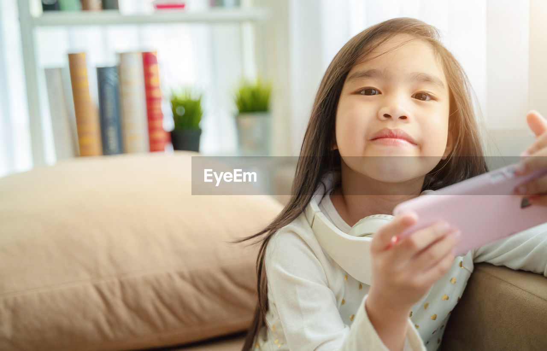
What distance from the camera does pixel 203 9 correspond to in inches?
81.6

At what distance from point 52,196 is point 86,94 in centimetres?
92

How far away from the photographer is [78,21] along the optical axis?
1726mm

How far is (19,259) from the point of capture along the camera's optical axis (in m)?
0.79

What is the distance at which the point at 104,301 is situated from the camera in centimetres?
78

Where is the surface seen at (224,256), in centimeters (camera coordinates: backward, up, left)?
(-85, -14, 9)

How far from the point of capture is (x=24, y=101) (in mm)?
2119

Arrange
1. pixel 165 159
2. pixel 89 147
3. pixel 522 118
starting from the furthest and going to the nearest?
pixel 89 147 > pixel 165 159 > pixel 522 118

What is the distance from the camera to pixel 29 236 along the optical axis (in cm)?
82

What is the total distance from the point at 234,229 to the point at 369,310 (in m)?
0.48

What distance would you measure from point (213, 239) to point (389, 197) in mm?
348

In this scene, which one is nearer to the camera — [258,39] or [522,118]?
[522,118]

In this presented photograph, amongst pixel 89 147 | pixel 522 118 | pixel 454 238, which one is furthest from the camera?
pixel 89 147

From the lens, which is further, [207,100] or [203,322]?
[207,100]

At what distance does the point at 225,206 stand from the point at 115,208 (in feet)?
0.68

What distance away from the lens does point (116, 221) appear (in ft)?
2.85

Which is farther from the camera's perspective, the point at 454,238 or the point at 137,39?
the point at 137,39

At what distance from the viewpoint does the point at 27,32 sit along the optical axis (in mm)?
1723

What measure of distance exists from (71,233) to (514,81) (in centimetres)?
79

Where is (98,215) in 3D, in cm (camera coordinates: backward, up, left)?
(-88, -7, 32)

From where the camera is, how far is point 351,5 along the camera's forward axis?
1316mm

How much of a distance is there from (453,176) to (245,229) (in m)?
0.39

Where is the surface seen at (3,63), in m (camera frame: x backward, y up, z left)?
(-2.05, 0.48, 1.16)
